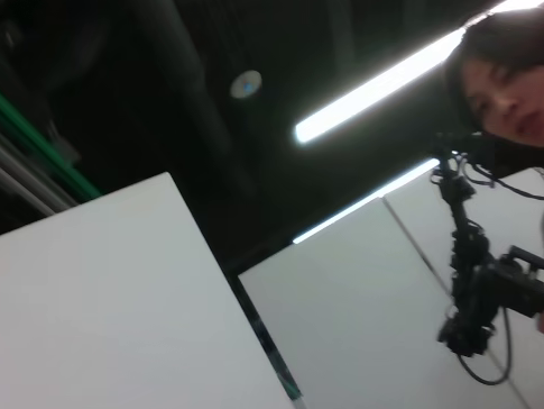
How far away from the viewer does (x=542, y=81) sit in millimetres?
975

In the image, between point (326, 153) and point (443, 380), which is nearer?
point (443, 380)

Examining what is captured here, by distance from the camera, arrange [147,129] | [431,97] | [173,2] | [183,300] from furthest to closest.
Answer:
[431,97] > [147,129] > [173,2] > [183,300]

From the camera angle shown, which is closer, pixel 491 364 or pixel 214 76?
pixel 491 364

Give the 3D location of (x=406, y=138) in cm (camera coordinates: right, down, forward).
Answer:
(97.1, -47.4, 499.2)

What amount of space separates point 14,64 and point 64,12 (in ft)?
0.916

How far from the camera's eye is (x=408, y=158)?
5044 millimetres

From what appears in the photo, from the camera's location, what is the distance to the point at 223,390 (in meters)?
0.950

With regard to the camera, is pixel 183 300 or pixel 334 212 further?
pixel 334 212

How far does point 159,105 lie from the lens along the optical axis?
3.652 m

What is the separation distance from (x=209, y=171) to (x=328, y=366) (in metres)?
3.080

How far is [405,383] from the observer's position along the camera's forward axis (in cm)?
148.0

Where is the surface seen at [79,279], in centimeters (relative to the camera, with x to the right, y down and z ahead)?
(-29.1, 11.3, 102.4)

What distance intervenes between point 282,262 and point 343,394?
0.341 meters

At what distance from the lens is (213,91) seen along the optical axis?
3.905 m

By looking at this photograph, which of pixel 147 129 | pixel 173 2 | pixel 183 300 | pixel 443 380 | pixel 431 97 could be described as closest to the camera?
pixel 183 300

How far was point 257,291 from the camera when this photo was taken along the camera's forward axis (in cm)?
161.3

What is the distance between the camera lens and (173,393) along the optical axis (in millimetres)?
944

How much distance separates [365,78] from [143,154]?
59.18 inches

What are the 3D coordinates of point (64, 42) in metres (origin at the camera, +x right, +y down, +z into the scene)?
(-0.780, -0.609, 2.584)

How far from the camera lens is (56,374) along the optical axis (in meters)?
0.951

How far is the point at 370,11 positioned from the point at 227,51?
0.888 metres

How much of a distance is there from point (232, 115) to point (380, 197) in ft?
8.577
